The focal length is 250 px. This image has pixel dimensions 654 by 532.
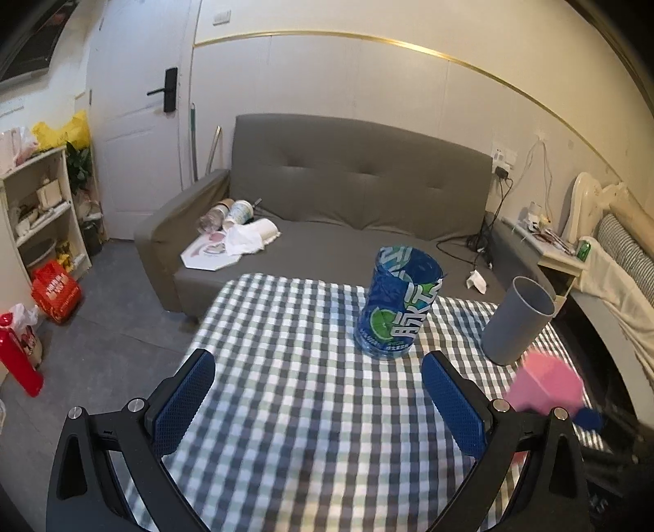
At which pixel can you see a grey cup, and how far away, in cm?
(516, 319), 21.5 cm

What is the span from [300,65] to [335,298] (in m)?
1.040

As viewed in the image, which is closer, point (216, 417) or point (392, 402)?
point (216, 417)

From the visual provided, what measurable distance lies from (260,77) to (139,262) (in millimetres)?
1185

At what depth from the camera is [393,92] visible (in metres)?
0.816

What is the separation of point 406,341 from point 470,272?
2.462 ft

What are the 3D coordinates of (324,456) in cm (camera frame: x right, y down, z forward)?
(0.6, 14.6, 17.2)

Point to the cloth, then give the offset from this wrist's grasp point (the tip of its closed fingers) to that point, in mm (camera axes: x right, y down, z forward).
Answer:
[286, 327], offset (-35, 21, 159)

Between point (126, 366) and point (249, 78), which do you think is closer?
point (126, 366)

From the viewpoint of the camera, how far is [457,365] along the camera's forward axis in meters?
0.257

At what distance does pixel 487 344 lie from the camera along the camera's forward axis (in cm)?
26.2

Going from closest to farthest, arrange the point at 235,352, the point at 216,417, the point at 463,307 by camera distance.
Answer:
the point at 216,417 → the point at 235,352 → the point at 463,307

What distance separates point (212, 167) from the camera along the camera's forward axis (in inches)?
42.38

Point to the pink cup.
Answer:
(545, 385)

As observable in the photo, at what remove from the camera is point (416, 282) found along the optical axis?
0.848 ft

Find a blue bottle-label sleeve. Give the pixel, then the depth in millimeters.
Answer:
(398, 303), 210 millimeters

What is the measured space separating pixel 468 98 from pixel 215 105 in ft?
3.825

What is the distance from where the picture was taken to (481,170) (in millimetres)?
857

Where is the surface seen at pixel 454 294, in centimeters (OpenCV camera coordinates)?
(43.5, 4.7, 71.3)

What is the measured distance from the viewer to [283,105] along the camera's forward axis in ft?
2.938

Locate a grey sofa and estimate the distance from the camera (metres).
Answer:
(347, 197), 0.981 metres

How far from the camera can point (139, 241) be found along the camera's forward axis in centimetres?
60.7
